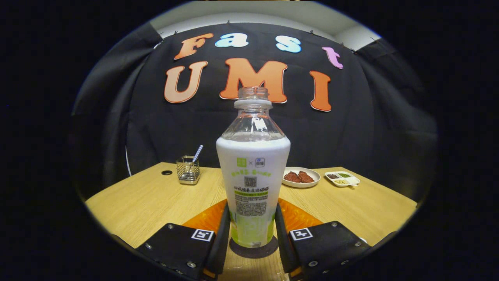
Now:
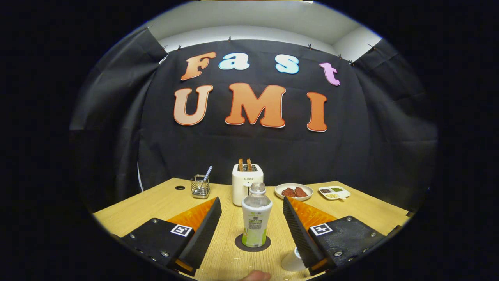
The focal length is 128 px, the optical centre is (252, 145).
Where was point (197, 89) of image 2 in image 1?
[190, 66]
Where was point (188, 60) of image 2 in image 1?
[183, 41]
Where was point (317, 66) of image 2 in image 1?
[320, 49]
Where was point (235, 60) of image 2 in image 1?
[233, 39]
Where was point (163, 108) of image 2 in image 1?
[154, 89]
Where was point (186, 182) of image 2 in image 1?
[174, 166]
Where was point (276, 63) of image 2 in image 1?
[277, 42]
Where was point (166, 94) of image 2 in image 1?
[158, 74]
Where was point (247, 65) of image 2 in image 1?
[246, 43]
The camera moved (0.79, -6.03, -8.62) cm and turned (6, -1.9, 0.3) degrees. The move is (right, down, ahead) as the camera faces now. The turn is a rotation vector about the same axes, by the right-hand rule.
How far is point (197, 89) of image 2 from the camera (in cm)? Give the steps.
Same point in image 1: (190, 66)
Lens distortion: too large to triangulate
Estimated depth ~ 69.7 cm
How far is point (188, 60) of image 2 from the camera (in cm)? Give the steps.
Same point in image 1: (183, 41)
Lens distortion: too large to triangulate
Estimated depth ~ 71.2 cm
